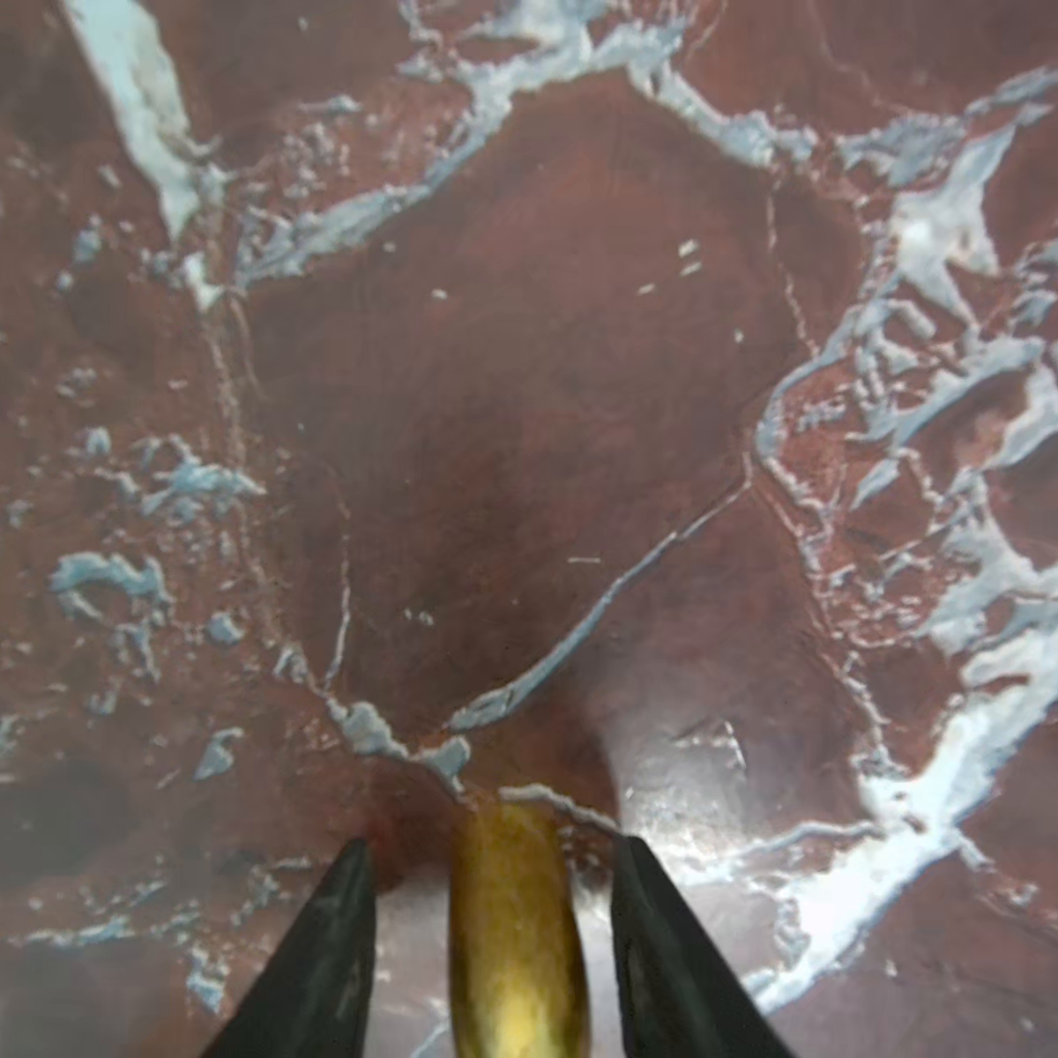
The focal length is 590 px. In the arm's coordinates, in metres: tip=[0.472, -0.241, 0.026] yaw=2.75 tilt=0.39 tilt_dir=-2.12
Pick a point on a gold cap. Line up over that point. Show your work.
Gold cap: pixel (514, 934)
Where the gripper would land: (493, 861)
Offset right in the image ~ 0.001 m
Offset up in the image ~ 0.004 m
Image right, in the arm's axes = (cos(yaw), sin(yaw)) = (cos(2.75), sin(2.75)) = (-0.924, 0.382)
Image up, in the arm's axes = (-sin(yaw), cos(yaw)) = (-0.382, -0.924)
Move = offset right * image right + offset up * image up = 0.001 * (-0.924, 0.382) + 0.004 * (-0.382, -0.924) = (-0.002, -0.003) m
Target = tip + move = (0.472, -0.241) + (-0.002, -0.003) = (0.470, -0.244) m
Distance to move = sqrt((-0.002)**2 + (-0.003)**2) = 0.004 m
Lined up already (within 0.02 m)? 0.004 < 0.02, so yes
